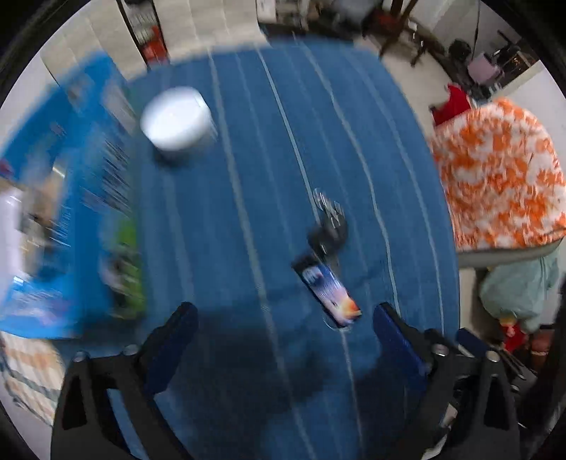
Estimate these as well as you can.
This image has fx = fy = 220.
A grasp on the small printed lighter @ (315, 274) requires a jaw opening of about 1.1 inches.
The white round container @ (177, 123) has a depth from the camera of 6.5 inches.
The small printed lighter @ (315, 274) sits 7.9 inches from the camera.
